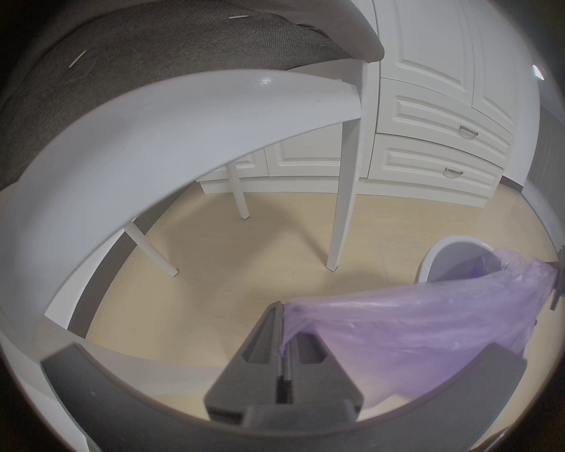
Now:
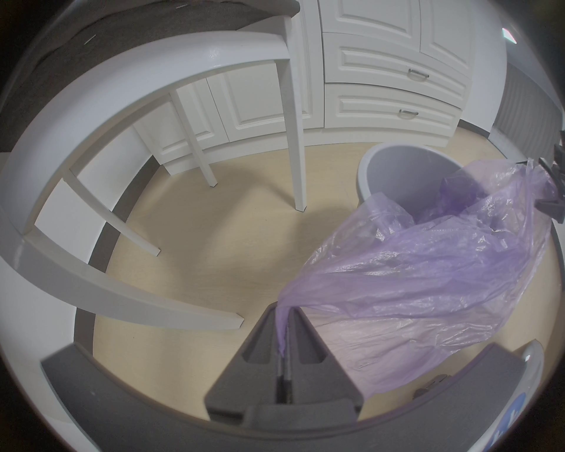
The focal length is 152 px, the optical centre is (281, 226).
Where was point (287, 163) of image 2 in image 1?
[324, 210]
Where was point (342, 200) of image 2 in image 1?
[376, 265]
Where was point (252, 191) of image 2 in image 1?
[283, 235]
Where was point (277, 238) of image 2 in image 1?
[301, 297]
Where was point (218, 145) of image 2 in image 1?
[256, 177]
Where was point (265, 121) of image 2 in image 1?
[308, 163]
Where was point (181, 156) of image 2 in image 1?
[217, 179]
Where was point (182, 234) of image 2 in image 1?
[204, 262]
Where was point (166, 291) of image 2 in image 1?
[175, 317]
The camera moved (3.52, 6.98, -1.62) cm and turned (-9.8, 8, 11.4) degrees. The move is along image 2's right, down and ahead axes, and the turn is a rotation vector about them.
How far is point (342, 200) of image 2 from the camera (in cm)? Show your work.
In image 1: (376, 265)
Lens distortion: too large to triangulate
Estimated depth ≈ 43.5 cm
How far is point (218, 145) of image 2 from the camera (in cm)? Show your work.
In image 1: (256, 177)
Lens distortion: too large to triangulate
Estimated depth ≈ 59.5 cm
